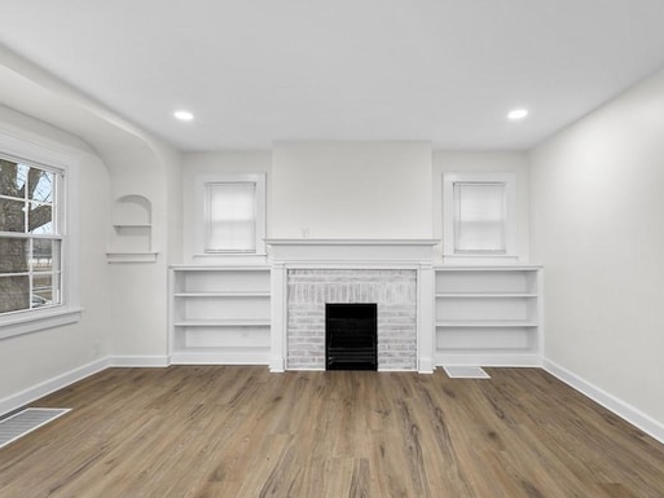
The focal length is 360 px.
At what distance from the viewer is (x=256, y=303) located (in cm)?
444

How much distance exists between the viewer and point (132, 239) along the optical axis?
4.27m

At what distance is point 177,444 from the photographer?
247 centimetres

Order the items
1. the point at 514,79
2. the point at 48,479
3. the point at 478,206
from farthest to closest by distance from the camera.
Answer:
the point at 478,206 > the point at 514,79 > the point at 48,479

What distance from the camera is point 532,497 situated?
1.84m

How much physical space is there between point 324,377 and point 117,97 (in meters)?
3.10

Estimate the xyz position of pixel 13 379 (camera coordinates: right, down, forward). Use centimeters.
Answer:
(-254, 105, 304)

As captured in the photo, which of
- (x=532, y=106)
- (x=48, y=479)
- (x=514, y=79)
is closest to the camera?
(x=48, y=479)

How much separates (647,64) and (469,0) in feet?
4.89

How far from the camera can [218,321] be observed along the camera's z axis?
4318 millimetres

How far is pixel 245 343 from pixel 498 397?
281cm

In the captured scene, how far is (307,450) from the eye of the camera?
2346mm

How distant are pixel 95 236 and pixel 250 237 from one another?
62.8 inches

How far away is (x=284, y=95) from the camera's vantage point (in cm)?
288

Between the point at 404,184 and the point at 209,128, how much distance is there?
2.11 m

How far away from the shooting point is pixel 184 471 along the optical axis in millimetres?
2158

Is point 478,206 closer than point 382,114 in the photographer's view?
No

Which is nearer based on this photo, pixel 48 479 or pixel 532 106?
pixel 48 479

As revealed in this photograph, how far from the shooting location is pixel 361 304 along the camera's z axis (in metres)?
4.06

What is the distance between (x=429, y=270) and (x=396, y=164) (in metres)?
1.23

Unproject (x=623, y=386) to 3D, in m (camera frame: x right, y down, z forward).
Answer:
(2.26, 1.07, 2.71)

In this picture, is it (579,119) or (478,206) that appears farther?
(478,206)

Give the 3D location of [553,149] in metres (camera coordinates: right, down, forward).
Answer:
(2.33, -1.05, 3.72)
